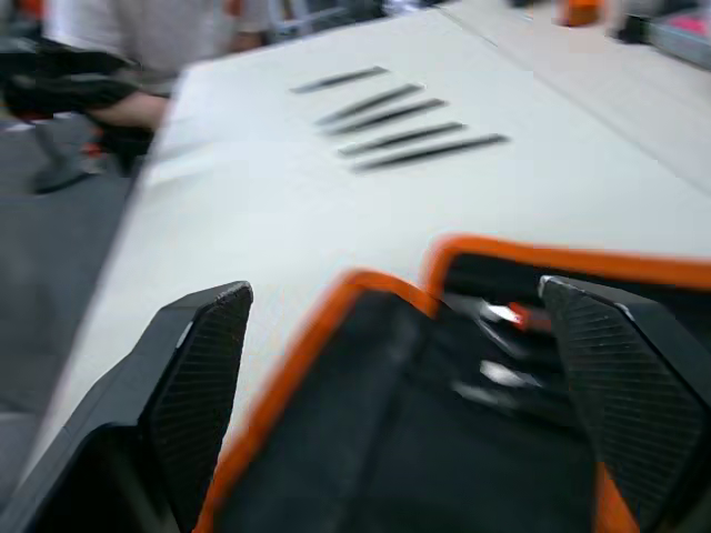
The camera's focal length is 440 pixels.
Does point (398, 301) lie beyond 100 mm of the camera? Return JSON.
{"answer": true}

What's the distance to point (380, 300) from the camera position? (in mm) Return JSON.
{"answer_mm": 225}

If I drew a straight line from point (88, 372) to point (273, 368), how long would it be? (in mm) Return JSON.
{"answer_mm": 118}

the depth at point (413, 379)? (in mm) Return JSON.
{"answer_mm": 197}

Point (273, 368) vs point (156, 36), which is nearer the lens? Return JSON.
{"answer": "point (273, 368)"}

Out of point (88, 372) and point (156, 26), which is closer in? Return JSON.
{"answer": "point (88, 372)"}

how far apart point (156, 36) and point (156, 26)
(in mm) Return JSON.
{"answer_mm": 18}

